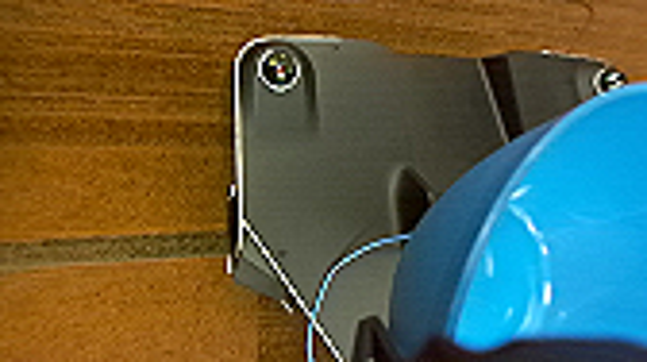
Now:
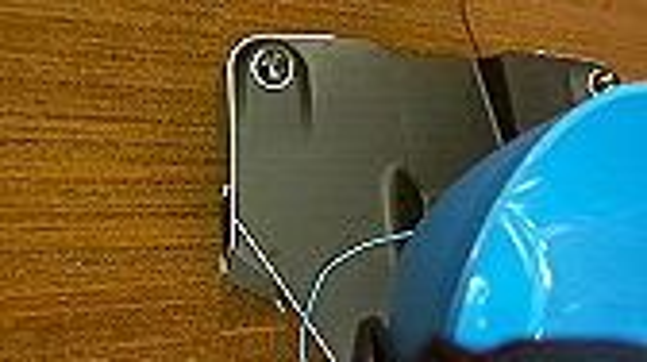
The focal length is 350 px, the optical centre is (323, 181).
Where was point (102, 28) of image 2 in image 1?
out of view
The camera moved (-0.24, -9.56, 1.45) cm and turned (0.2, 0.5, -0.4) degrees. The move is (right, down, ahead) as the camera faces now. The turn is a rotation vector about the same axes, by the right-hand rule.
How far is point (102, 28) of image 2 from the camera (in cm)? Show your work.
Match in image 1: out of view, so can't triangulate
Depth: about 65.0 cm
